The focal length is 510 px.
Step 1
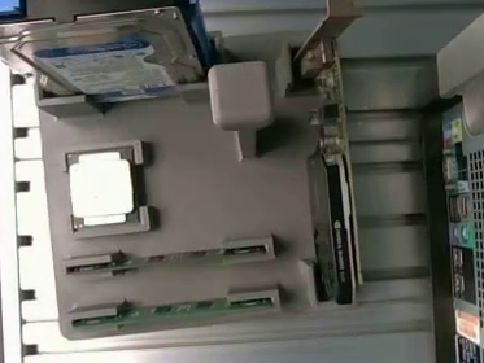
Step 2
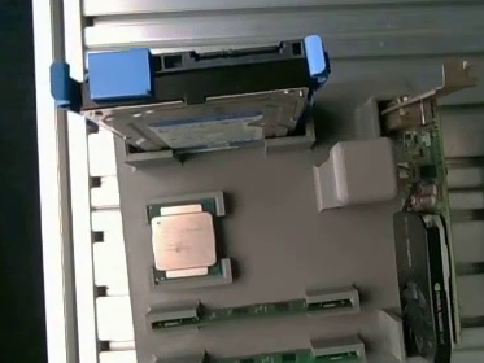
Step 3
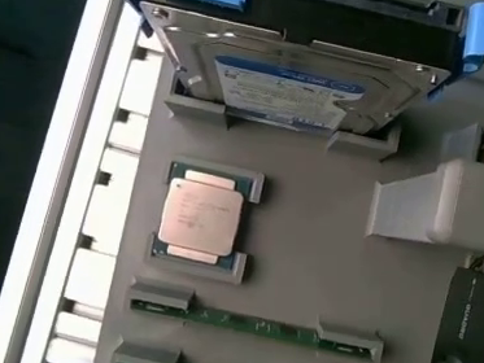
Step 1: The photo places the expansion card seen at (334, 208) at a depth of 29 centimetres.
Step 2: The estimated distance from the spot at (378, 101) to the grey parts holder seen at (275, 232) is 12 centimetres.
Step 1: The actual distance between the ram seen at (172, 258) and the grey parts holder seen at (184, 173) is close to 6 centimetres.
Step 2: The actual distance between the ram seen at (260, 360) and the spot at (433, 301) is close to 13 centimetres.
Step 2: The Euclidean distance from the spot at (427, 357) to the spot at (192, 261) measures 16 centimetres.
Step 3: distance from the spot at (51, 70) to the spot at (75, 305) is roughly 100 centimetres
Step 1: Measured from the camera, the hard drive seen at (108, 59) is 28 centimetres away.
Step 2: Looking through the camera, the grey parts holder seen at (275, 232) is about 37 centimetres away.
